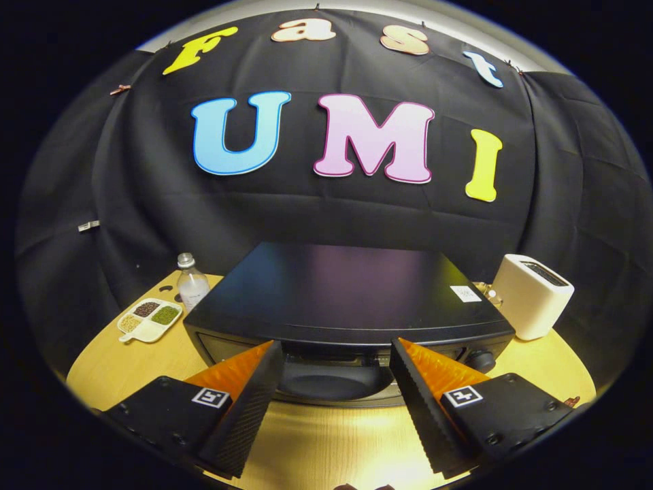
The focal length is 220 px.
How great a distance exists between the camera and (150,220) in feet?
1.93

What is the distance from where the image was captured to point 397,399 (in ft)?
0.65

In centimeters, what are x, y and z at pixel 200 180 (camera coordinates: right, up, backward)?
(-39.6, 23.6, -59.1)

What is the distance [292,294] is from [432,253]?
0.25 m

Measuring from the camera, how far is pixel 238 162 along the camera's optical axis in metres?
0.59

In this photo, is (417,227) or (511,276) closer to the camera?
(511,276)

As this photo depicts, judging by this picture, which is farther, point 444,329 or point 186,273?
point 186,273

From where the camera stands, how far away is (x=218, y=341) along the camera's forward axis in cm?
16.4

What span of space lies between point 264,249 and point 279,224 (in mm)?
354

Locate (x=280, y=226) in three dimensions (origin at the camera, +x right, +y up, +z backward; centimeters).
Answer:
(-14.0, 6.3, -66.7)

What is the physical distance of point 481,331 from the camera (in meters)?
0.16

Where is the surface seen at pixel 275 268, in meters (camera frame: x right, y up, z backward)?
(-0.063, -0.033, -0.270)

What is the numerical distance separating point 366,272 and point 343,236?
1.387ft

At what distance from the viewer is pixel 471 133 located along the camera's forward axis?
570 millimetres

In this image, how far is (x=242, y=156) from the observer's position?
1.927 ft

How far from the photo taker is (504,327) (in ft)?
0.52

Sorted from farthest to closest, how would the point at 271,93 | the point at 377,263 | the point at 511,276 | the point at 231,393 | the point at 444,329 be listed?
the point at 271,93, the point at 511,276, the point at 377,263, the point at 444,329, the point at 231,393

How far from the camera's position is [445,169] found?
62.0 centimetres

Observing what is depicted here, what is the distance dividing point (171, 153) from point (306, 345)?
30.04 inches

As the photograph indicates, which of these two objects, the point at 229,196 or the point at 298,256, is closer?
the point at 298,256

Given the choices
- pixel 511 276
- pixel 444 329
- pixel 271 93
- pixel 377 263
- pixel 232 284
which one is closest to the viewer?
pixel 444 329

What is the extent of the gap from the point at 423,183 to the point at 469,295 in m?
0.53

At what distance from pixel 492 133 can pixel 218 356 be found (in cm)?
103.8
